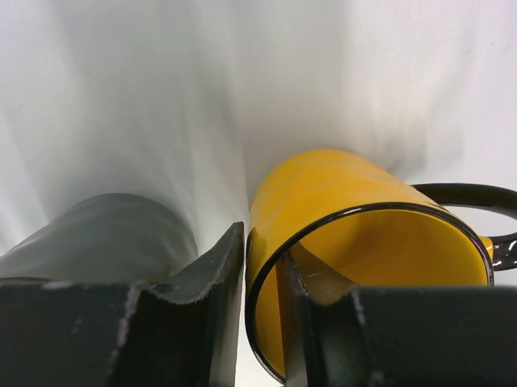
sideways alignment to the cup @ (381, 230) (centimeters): right 6.5
